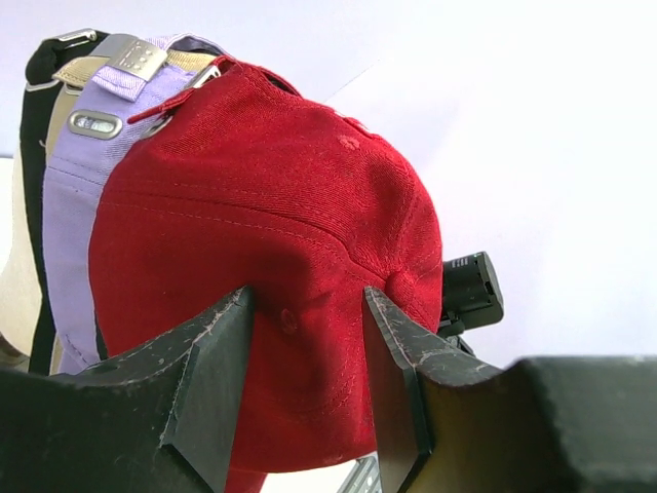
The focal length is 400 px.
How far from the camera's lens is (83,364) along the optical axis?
192 mm

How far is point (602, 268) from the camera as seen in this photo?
2.190 feet

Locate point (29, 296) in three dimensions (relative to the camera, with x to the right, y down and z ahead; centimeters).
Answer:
(-17.2, 2.7, 23.6)

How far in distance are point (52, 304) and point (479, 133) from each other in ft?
2.36

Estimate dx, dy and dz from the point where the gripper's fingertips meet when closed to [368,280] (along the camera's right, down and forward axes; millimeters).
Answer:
(24, -5, 6)

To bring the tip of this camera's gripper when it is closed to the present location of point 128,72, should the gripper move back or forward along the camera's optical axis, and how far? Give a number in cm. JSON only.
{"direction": "forward", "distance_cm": 2.5}

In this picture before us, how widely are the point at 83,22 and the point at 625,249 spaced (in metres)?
0.83

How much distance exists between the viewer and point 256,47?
2.010 feet

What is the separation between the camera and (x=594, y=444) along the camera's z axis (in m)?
0.03

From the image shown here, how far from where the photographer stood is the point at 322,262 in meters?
0.13

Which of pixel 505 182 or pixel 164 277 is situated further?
pixel 505 182

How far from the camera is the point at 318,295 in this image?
136mm

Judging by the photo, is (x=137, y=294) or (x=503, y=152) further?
(x=503, y=152)

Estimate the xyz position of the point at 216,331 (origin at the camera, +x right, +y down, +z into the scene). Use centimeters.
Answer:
(-2.6, 2.0, 10.1)

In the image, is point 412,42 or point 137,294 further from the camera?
point 412,42

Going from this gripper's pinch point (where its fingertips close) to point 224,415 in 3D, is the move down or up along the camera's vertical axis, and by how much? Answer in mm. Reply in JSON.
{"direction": "down", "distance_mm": 28}

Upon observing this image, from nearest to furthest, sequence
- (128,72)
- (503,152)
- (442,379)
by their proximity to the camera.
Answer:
1. (442,379)
2. (128,72)
3. (503,152)

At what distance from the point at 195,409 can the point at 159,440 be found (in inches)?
0.70

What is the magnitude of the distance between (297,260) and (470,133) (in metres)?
0.70

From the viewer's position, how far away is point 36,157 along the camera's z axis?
0.616ft

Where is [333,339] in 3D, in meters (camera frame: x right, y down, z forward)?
(0.004, 0.032, 0.143)

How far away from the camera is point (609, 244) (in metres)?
0.66

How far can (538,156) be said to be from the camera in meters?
0.69

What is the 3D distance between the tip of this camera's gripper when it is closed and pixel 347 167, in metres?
0.05

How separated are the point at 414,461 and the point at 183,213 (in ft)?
0.34

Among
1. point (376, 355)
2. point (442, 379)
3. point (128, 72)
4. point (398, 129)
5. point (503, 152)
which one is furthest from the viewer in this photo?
point (398, 129)

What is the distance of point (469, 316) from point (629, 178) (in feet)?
1.45
